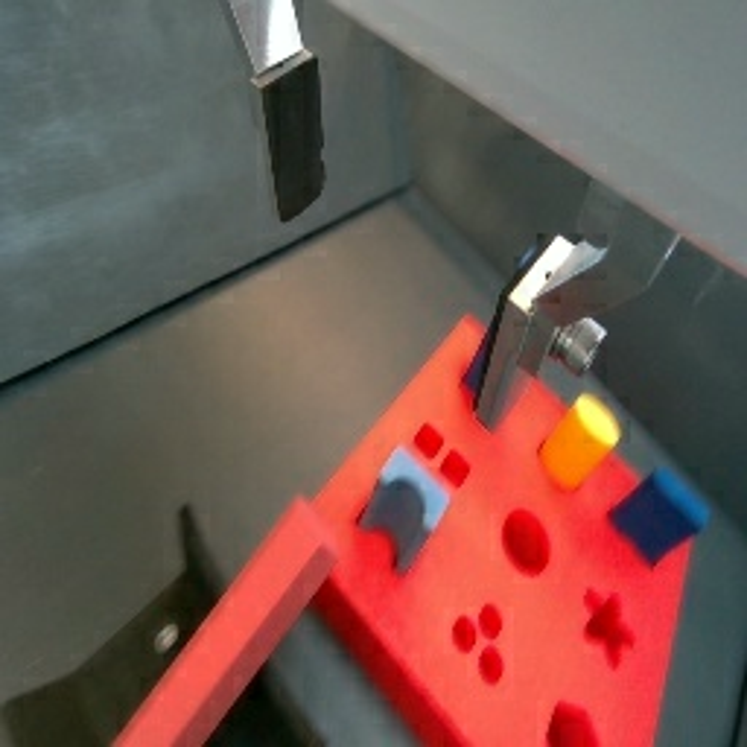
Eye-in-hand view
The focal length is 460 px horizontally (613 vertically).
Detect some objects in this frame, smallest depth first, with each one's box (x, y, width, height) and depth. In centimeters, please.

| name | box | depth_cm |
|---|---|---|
| red bar | [114, 499, 222, 248] | 21.5 |
| red shape sorting board | [315, 318, 374, 429] | 29.6 |
| blue block | [610, 467, 99, 99] | 32.0 |
| yellow cylinder | [540, 394, 82, 96] | 32.5 |

